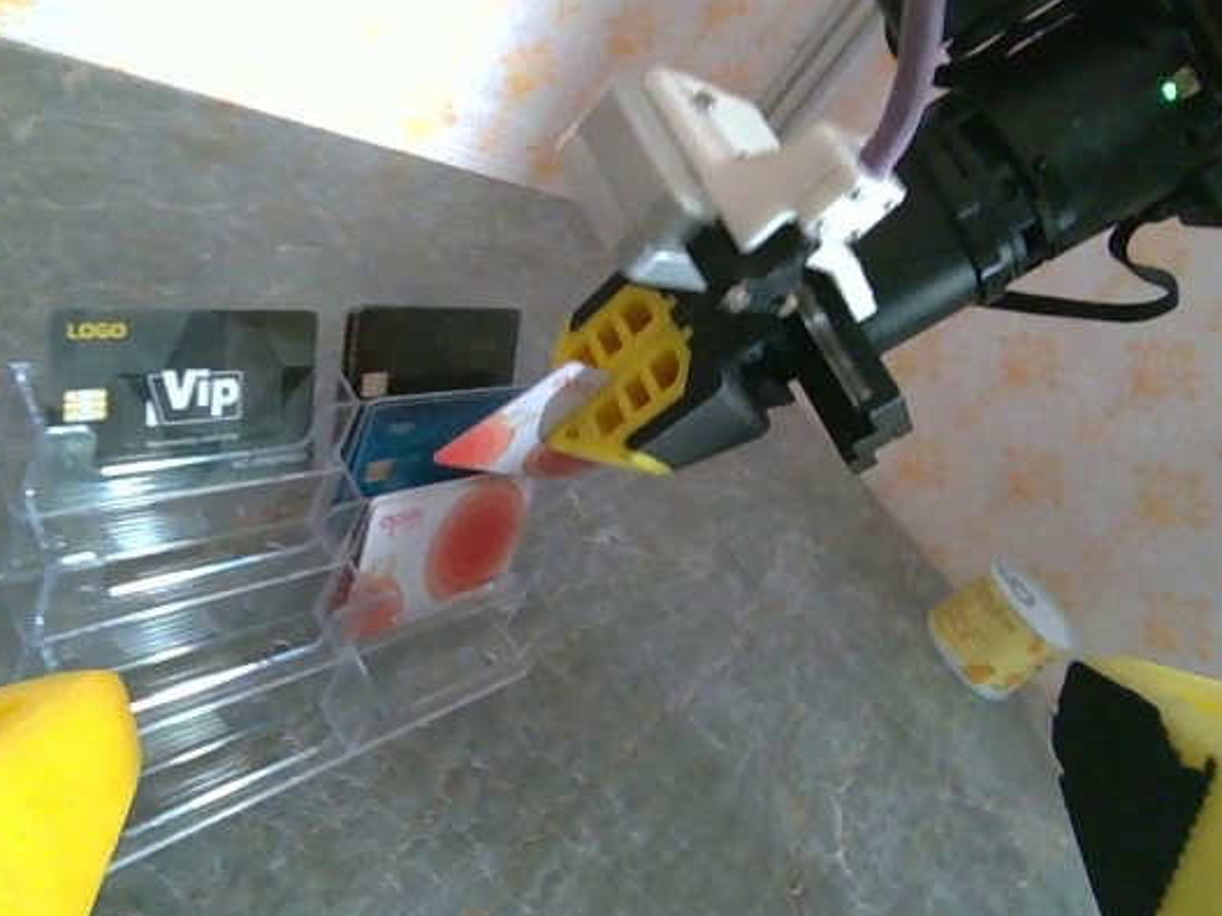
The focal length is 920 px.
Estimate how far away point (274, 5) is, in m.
0.586
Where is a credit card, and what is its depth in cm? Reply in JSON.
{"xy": [170, 386], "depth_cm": 26.3}
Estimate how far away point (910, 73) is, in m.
0.166
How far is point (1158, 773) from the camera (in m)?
0.077
